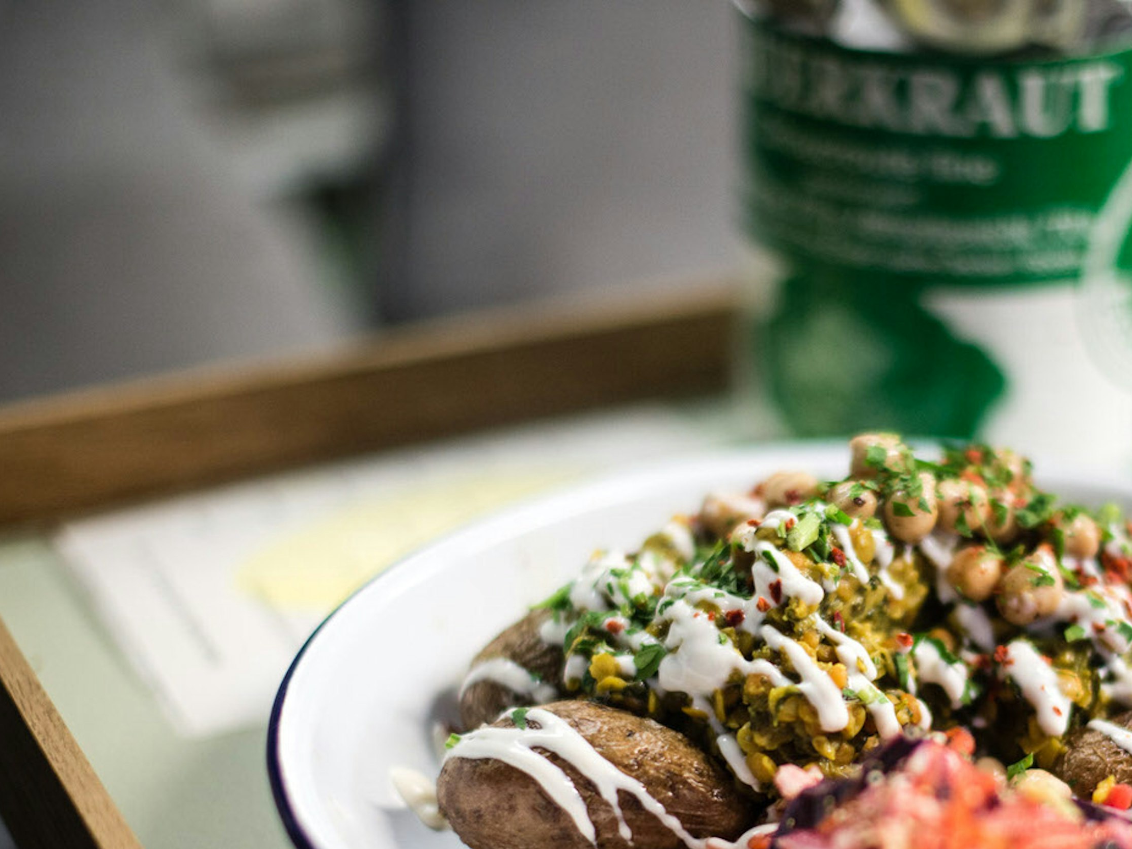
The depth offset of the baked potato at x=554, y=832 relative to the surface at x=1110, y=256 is -14.9 cm.
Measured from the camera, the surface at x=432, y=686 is 52.4 cm away.
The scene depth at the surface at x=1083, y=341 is 62.7 cm.
